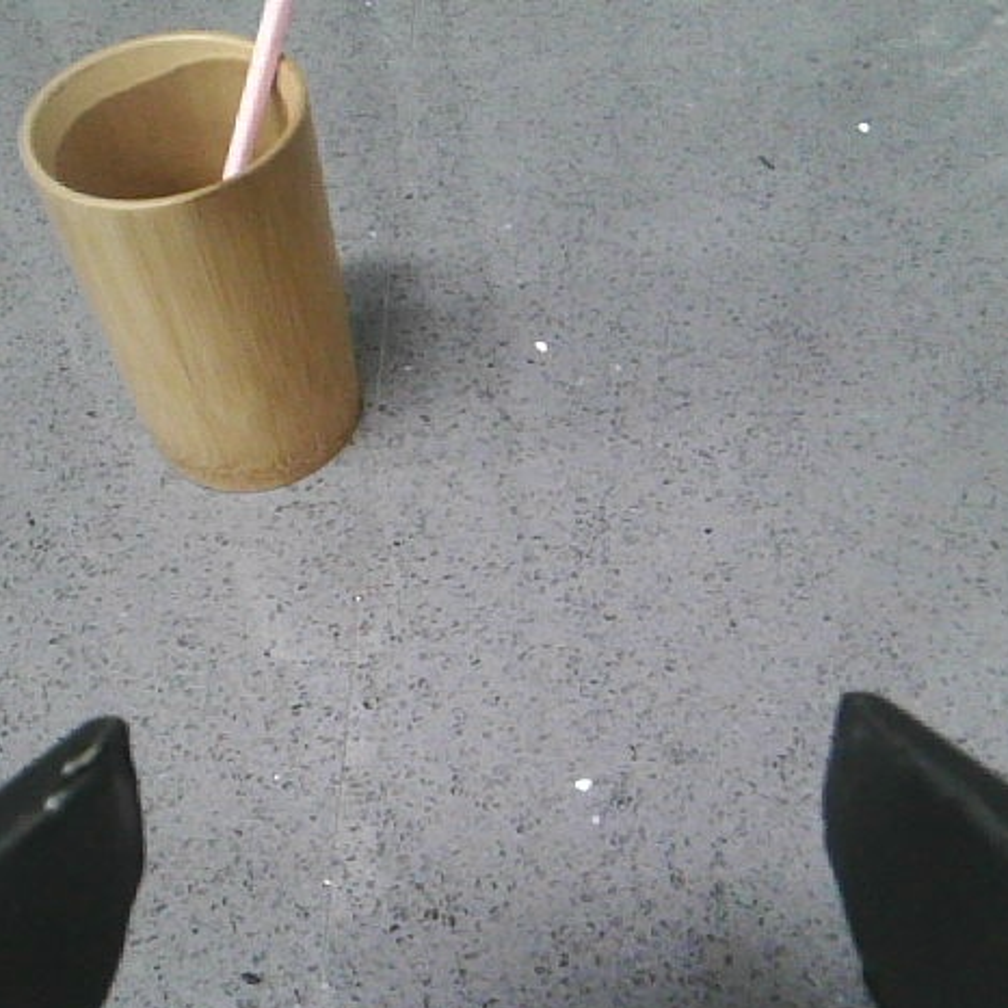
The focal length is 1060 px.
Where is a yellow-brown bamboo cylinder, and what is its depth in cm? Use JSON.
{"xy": [202, 273], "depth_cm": 29.8}
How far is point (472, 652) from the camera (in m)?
0.34
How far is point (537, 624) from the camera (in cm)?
35.0
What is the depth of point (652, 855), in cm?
30.4
